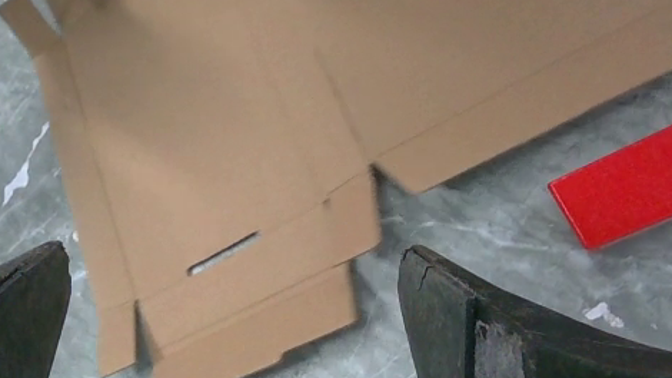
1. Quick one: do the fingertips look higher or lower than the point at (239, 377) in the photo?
Higher
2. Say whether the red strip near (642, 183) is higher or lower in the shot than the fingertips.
Higher
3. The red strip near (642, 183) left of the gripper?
No
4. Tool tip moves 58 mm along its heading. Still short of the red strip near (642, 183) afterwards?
No
